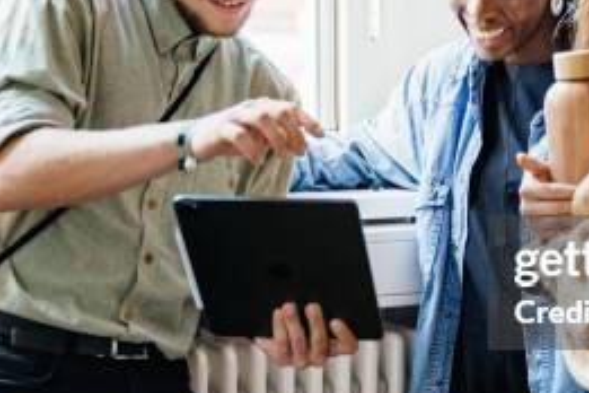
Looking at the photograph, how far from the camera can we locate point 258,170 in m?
2.34

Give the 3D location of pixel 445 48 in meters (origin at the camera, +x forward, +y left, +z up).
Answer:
(2.70, -0.23, 0.22)

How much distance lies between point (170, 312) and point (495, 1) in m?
0.60

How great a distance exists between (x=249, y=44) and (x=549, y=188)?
18.4 inches

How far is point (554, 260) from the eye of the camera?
2.27 meters

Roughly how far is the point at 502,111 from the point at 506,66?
64mm

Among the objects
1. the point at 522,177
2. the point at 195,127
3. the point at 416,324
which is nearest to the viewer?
the point at 195,127

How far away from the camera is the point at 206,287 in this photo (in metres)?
2.19

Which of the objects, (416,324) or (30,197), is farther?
(416,324)

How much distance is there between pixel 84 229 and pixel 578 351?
2.01 feet

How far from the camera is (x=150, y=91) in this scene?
86.7 inches

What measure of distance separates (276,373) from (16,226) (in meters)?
0.70

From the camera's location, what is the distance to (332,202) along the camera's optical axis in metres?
2.07

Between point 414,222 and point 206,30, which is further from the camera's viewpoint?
point 414,222

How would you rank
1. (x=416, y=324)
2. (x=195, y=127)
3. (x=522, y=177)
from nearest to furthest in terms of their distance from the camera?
1. (x=195, y=127)
2. (x=522, y=177)
3. (x=416, y=324)

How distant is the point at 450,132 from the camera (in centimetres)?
257

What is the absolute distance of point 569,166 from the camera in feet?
6.94

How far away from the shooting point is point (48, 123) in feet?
6.68

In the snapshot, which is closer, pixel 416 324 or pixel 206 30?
pixel 206 30

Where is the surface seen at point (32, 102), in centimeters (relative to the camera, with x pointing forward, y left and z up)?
(205, 30, 11)

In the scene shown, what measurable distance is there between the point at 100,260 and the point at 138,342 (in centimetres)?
11

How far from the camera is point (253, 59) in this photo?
2344mm

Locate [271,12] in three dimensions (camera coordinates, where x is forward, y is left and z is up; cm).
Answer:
(317, 4, 33)
